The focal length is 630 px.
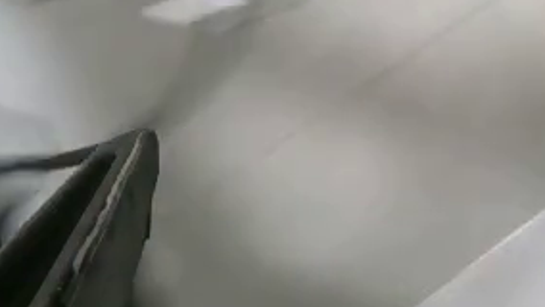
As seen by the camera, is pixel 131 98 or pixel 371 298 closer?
pixel 131 98

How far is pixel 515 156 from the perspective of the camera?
2.848 ft

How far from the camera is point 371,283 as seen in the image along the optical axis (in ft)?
3.024

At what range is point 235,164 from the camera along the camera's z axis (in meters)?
0.761

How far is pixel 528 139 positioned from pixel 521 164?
0.140 ft

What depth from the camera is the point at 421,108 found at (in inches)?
30.99

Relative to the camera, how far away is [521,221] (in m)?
0.938

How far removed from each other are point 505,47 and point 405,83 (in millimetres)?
142

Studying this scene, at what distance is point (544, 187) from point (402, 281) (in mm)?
263

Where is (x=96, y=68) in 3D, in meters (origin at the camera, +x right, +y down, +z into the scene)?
(-0.174, -0.087, 0.668)

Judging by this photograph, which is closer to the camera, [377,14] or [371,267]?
[377,14]

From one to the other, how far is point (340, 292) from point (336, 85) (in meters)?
0.337

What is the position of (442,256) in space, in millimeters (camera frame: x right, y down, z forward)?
(264, 158, 930)

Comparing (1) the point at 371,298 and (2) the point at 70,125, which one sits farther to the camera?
(1) the point at 371,298

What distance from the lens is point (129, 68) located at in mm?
675

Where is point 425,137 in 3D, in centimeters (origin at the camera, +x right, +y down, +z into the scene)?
(20.6, -2.1, 81.0)

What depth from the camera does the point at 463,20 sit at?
2.420ft

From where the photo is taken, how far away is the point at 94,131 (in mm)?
704

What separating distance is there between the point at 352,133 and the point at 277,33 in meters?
0.168

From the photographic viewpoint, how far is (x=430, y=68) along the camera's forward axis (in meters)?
0.762

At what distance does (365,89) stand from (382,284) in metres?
0.334
